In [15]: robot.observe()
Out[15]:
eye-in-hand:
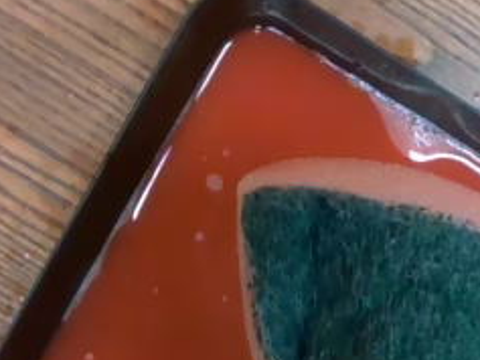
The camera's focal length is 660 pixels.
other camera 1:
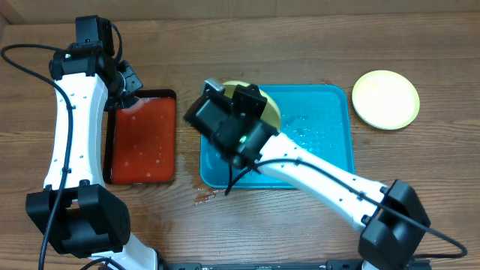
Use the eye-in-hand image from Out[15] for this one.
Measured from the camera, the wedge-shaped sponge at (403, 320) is 83 millimeters away.
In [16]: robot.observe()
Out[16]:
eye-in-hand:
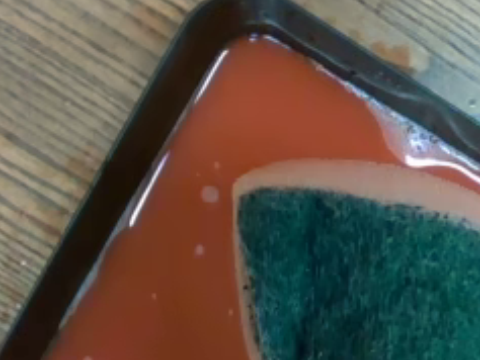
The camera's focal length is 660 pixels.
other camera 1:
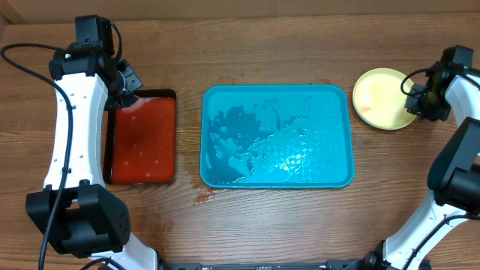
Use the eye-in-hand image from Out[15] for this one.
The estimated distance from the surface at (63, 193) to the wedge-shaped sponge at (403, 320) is 219 millimeters.
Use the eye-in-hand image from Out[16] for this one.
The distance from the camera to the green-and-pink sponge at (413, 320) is 82 millimeters.
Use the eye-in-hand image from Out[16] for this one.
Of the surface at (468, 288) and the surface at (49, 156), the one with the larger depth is the surface at (49, 156).
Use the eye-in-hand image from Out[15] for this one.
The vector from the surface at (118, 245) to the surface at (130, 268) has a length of 10 millimeters.
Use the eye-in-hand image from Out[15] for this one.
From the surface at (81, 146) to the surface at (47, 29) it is 48 millimeters.
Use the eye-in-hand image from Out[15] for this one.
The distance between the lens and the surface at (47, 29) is 284 millimeters.
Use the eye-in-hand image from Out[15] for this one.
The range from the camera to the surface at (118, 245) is 275 millimeters.
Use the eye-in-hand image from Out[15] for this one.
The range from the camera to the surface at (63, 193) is 282 millimeters.
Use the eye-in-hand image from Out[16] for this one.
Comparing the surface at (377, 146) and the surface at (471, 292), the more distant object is the surface at (377, 146).
